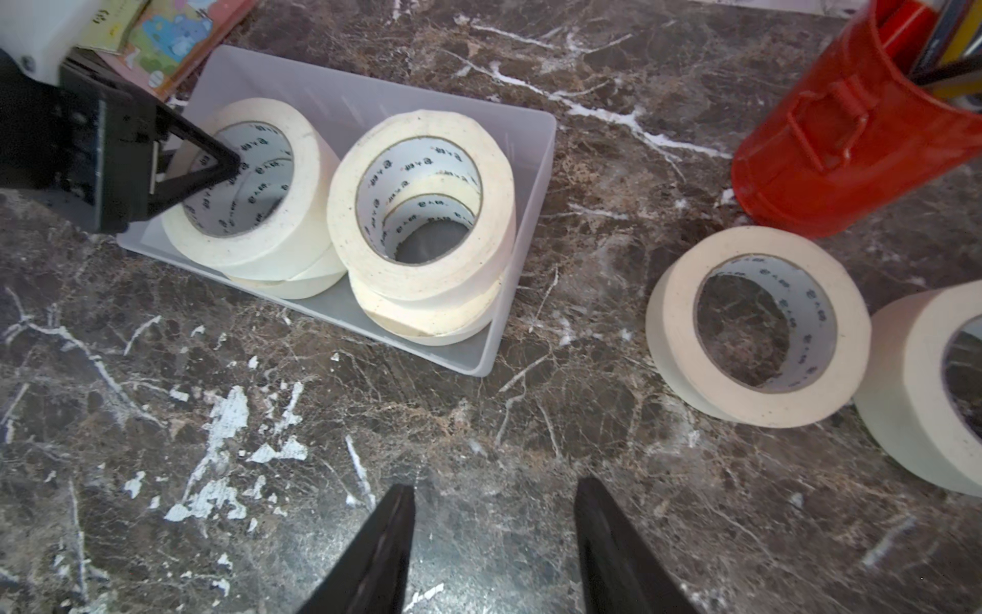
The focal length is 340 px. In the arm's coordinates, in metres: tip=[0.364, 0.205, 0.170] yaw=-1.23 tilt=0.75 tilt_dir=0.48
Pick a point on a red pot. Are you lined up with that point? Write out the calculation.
Red pot: at (850, 132)
Spot straight below the gripper: (515, 449)
Gap right in the picture ≈ 0.178 m
Gap up in the picture ≈ 0.153 m
Picture right, in the arm's axes = (cos(yaw), sin(yaw)) = (cos(-1.23), sin(-1.23)) = (0.334, -0.942)
Picture up, in the arm's axes = (-sin(yaw), cos(yaw)) = (0.942, 0.334)
Move = gap right × picture right + gap up × picture up = 0.178 × (0.334, -0.942) + 0.153 × (0.942, 0.334) = (0.204, -0.117) m
Target = tip + move = (0.364, 0.205) + (0.204, -0.117) = (0.568, 0.088) m
Length of the move = √(0.204² + (-0.117)²) = 0.235 m
Lined up (within 0.02 m)? 0.235 ≥ 0.02, so no
